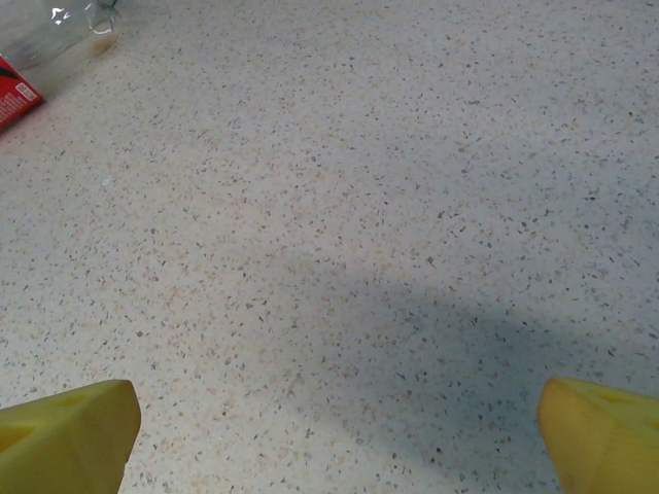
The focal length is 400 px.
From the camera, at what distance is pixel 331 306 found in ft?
0.764

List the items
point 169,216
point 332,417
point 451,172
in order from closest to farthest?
point 332,417
point 451,172
point 169,216

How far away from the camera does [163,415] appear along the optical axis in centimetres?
22.1

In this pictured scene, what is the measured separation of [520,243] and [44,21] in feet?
1.540

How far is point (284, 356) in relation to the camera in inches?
8.82

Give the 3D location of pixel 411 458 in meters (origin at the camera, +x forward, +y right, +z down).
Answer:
(0.190, 0.038, 0.099)

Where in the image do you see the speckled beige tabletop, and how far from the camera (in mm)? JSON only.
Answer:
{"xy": [412, 154], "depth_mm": 272}

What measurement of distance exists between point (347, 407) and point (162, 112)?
28.2cm

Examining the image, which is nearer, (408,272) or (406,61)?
(408,272)

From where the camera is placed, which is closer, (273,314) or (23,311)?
(273,314)

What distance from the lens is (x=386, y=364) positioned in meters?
0.212

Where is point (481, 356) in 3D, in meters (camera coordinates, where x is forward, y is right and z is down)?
(0.206, 0.077, 0.054)

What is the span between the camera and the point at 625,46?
283 mm

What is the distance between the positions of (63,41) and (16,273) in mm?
262

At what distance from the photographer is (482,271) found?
226 millimetres

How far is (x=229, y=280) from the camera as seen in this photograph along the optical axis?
0.253m

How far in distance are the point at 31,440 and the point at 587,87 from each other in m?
0.337

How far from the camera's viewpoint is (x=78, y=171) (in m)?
0.325
